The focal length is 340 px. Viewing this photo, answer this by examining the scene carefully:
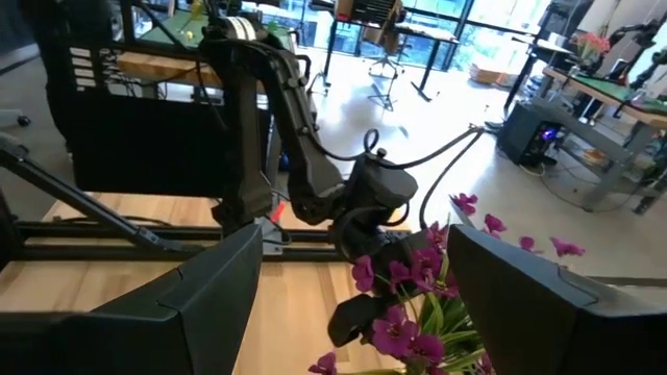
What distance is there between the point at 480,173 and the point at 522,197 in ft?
1.27

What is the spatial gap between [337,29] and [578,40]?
96.50 inches

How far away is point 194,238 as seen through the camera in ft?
2.12

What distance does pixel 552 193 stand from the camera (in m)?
2.98

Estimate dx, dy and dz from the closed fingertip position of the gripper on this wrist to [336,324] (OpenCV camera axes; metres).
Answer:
(-0.006, 0.125, 0.236)

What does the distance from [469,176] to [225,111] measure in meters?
2.77

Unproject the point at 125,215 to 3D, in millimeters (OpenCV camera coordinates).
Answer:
(-411, 62, 672)

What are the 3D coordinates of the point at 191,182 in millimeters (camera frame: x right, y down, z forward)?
(-665, -5, 1605)

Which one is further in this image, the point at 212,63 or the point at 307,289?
the point at 307,289

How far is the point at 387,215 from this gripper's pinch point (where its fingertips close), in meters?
0.29

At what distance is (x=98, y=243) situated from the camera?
598 mm

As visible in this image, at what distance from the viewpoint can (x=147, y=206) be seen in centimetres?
70.4

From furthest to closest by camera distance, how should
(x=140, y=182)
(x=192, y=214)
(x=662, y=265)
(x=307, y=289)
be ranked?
1. (x=662, y=265)
2. (x=140, y=182)
3. (x=192, y=214)
4. (x=307, y=289)

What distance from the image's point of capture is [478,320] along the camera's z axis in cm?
9.0

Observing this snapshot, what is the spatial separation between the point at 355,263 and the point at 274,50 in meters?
0.28

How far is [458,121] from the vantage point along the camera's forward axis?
12.800ft

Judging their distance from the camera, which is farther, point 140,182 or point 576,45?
point 576,45

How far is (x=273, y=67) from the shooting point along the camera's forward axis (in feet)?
1.37

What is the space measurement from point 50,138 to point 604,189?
4.12 metres

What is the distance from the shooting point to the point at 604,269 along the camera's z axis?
7.393 feet

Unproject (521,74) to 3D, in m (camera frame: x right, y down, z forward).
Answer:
(2.101, -1.211, 3.729)

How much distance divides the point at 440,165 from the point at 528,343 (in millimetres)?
3024

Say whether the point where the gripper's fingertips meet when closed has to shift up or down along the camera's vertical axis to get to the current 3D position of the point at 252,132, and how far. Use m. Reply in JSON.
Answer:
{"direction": "up", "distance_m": 0.098}

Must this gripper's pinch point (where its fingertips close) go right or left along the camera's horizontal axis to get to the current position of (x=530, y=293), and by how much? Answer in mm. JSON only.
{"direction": "right", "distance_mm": 31}

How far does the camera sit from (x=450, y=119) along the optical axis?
392.2 cm

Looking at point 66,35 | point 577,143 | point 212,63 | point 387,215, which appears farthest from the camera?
point 577,143
